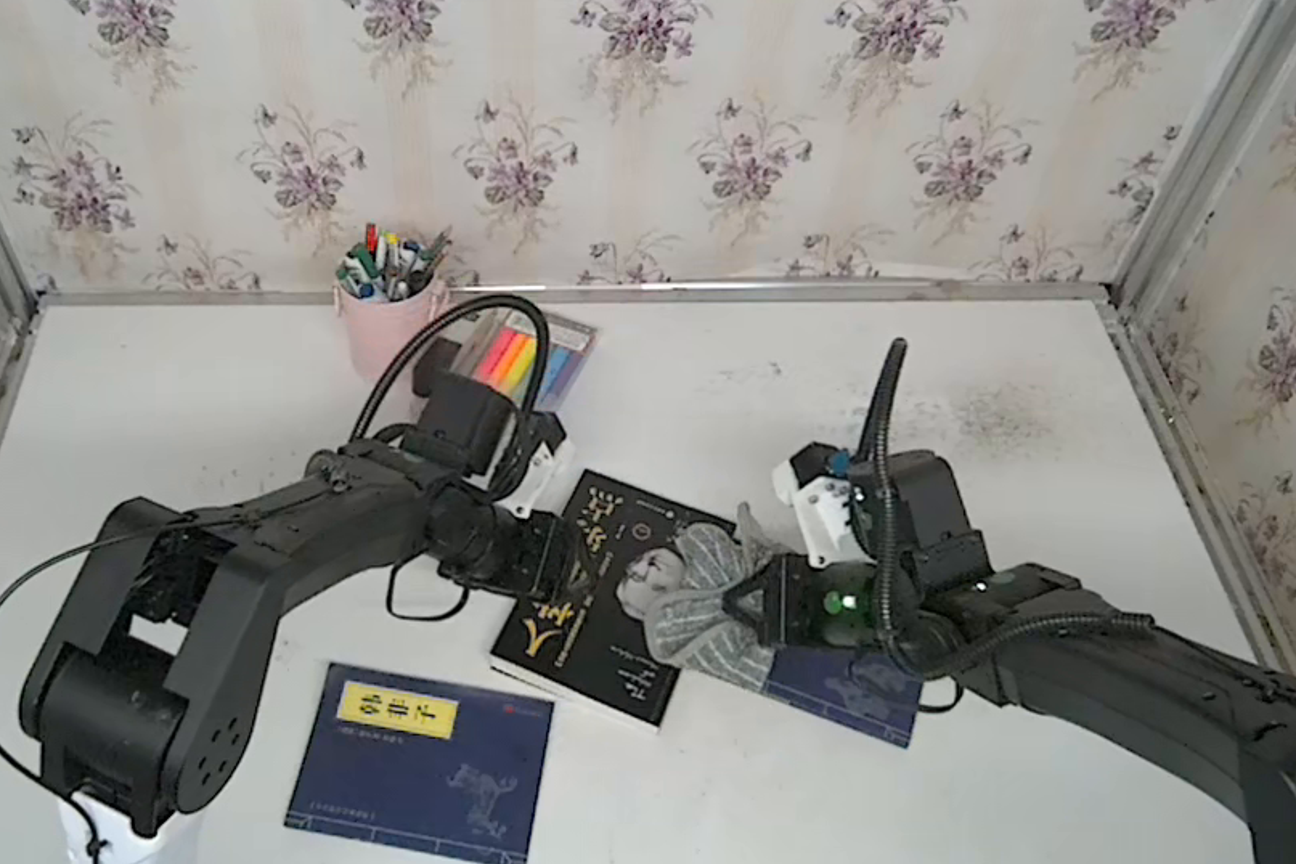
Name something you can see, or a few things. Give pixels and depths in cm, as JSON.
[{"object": "pens in cup", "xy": [383, 268], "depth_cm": 112.3}]
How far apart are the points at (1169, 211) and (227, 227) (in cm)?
96.0
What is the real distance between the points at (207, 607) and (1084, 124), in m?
0.976
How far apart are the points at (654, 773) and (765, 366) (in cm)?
44.7
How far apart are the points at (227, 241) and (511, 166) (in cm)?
30.9
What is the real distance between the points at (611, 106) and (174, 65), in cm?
40.9
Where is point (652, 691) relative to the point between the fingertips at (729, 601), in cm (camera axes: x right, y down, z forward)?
-5.8, 7.6, 2.4
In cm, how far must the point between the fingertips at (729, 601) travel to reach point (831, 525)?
11.1
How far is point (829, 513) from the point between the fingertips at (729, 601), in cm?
11.5
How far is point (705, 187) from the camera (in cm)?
121.0
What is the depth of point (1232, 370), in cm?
114.1
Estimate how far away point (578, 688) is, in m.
0.936
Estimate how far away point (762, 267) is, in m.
1.282
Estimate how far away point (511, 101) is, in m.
1.130
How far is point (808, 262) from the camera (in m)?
1.282
